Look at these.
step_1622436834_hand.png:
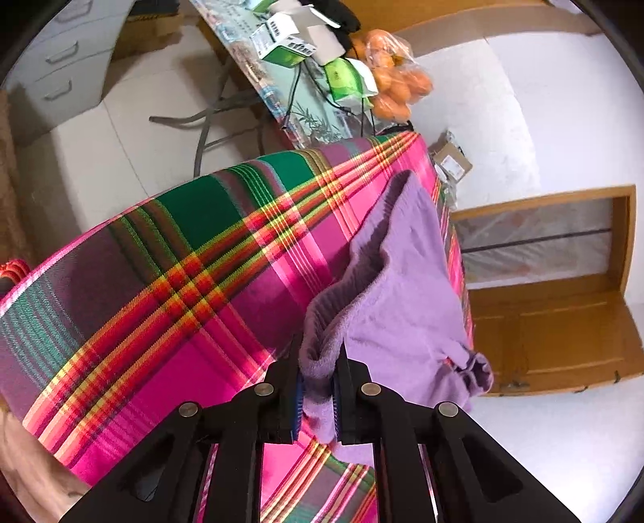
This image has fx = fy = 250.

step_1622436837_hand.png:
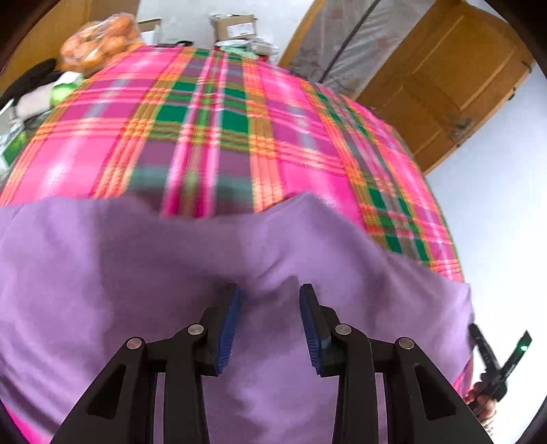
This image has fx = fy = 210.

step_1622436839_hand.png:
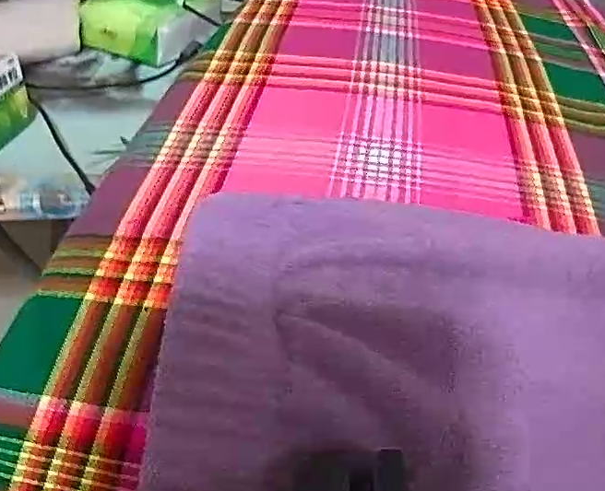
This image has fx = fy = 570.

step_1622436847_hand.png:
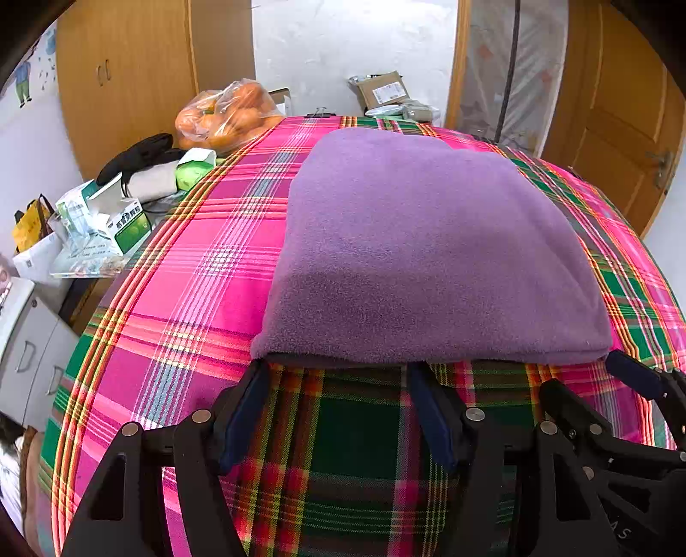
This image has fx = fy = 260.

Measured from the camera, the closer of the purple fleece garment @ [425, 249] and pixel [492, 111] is the purple fleece garment @ [425, 249].
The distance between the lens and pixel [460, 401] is 0.082 meters.
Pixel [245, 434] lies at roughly 0.079 meters from the camera.
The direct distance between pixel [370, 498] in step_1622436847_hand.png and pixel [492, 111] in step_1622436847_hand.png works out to 1.856 meters.
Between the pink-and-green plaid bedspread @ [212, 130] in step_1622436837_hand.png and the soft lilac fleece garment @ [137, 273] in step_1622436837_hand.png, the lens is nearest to the soft lilac fleece garment.
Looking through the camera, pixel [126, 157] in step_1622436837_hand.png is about 0.148 meters away.
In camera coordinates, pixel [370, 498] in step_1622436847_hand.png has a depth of 0.087 meters.
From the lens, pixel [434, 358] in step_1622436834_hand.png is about 0.303 meters away.
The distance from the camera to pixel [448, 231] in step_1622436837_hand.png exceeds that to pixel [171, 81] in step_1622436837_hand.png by 0.137 meters.
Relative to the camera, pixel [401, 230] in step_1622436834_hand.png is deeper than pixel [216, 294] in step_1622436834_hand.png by 0.135 meters.
